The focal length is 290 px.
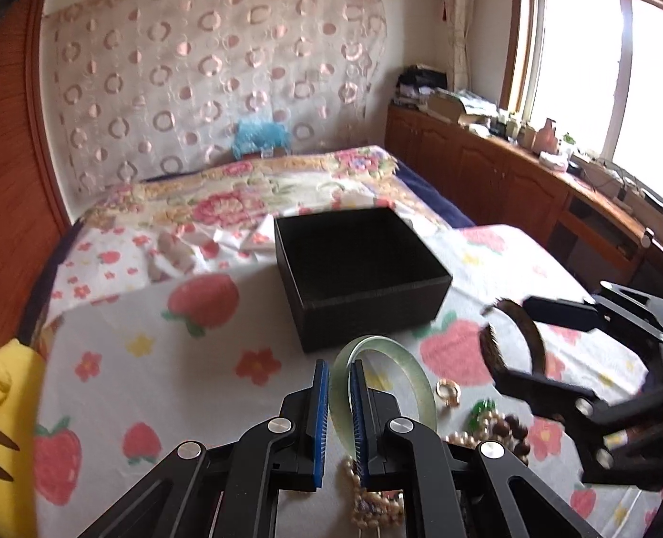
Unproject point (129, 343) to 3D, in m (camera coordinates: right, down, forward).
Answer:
(-0.191, 0.065, 0.222)

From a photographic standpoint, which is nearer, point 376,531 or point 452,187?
point 376,531

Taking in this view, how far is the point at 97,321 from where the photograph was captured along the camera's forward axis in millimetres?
237

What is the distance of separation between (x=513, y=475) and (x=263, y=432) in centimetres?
6.9

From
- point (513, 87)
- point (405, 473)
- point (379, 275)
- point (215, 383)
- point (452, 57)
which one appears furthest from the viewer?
point (452, 57)

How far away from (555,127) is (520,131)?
0.313m

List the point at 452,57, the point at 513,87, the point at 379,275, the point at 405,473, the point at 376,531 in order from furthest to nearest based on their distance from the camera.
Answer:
the point at 452,57 → the point at 513,87 → the point at 379,275 → the point at 376,531 → the point at 405,473

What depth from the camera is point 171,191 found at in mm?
1083

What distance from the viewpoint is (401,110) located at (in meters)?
1.890

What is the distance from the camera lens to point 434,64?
178.1cm

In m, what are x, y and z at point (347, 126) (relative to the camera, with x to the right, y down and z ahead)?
(0.108, -1.051, 1.974)

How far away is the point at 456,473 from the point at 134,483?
0.689ft

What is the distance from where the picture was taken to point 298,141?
6.379ft

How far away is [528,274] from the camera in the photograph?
33.2 centimetres

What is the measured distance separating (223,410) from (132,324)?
139 millimetres

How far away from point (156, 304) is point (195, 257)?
0.470m

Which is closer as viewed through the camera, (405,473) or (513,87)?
(405,473)

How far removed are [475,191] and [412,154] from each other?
2.068ft

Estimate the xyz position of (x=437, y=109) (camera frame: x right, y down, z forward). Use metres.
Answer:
(0.661, -1.041, 1.596)

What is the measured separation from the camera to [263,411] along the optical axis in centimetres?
18.8

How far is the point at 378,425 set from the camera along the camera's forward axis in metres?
0.077

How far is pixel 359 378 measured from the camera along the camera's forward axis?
10.2 cm

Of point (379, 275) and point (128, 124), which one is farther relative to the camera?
point (128, 124)
